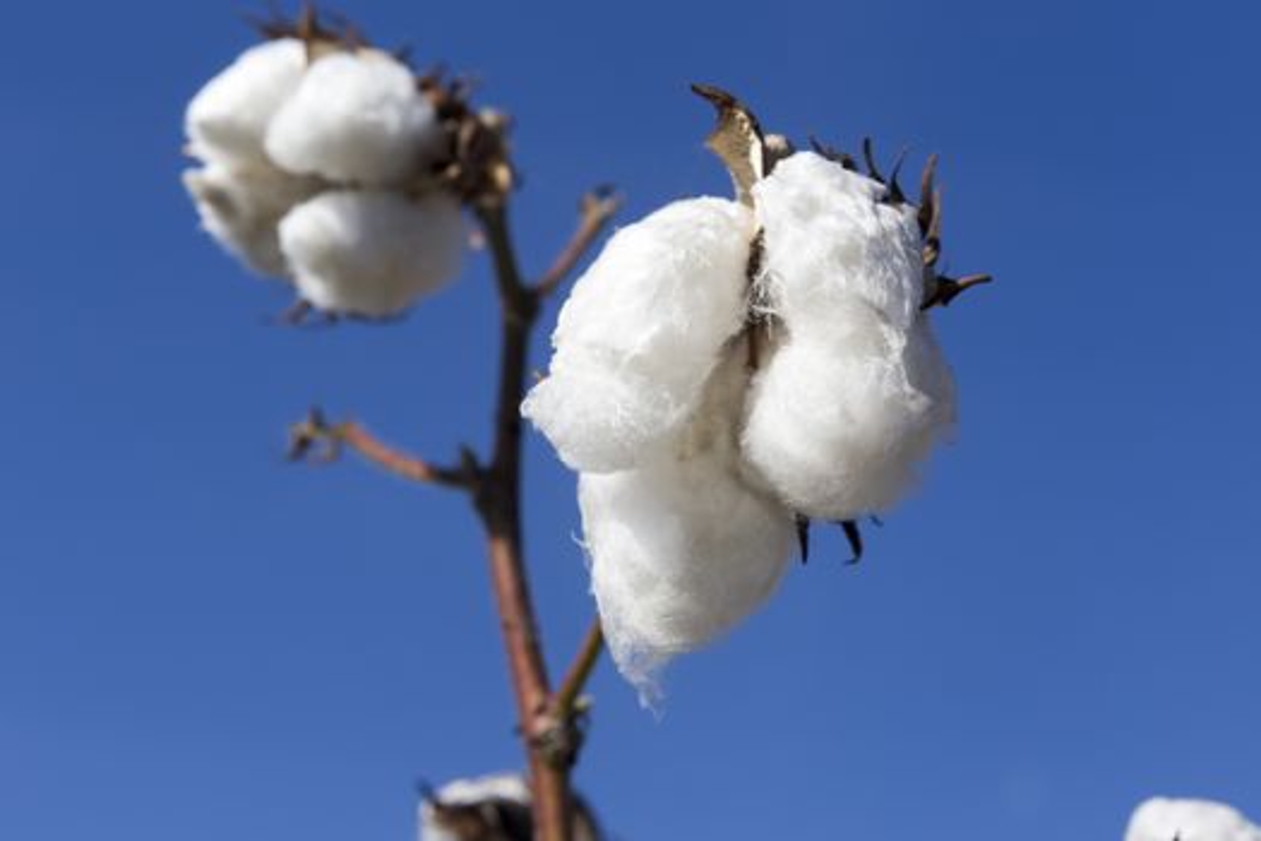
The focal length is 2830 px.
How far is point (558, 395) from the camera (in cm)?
35.6
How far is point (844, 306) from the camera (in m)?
0.355
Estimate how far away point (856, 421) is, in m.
0.356
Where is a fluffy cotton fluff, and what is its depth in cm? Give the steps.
Position in the image: (844, 347)
Edges: (825, 159), (853, 515)
Size in pixels = sqrt((853 - 825)^2 + (515 - 159)^2) = 357 px
Actual size ≈ 4.5 cm
Distance = focal length * actual size / size in pixels = 2830 * 4.5 / 357 = 35.7 cm
